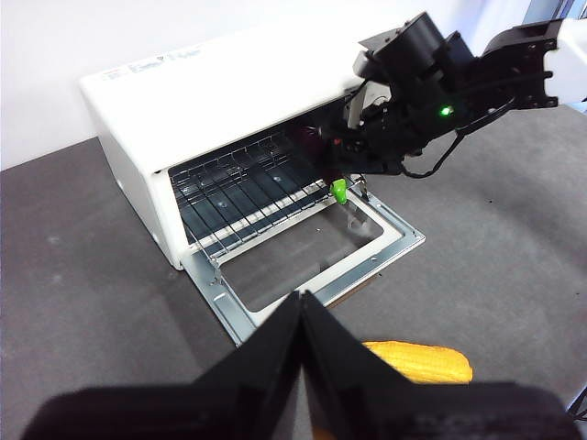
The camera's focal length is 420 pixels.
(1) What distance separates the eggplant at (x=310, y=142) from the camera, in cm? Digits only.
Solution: 59.5
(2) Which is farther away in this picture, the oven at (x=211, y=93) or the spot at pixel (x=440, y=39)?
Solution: oven at (x=211, y=93)
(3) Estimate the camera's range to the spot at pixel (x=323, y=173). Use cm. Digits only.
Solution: 58.3
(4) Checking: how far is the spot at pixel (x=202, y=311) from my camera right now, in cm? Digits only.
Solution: 53.8
